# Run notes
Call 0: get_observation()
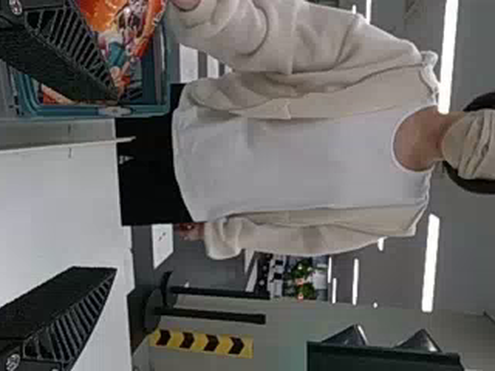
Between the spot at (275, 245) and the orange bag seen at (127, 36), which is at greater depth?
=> spot at (275, 245)
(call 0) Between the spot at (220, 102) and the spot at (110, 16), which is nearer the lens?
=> spot at (110, 16)
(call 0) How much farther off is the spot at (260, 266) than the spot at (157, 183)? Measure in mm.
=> 9236
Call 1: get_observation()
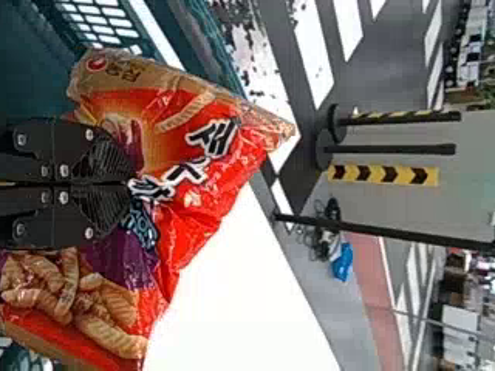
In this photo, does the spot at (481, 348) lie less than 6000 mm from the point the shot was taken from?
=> Nope
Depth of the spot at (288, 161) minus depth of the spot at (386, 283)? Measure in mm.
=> -2563
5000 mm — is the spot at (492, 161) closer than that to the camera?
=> Yep
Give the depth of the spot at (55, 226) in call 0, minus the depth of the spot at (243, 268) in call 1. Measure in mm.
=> -92
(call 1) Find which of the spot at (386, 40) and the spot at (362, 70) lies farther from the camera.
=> spot at (386, 40)
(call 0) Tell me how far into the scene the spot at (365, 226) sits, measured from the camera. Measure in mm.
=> 828
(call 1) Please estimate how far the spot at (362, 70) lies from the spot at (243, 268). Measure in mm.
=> 3232
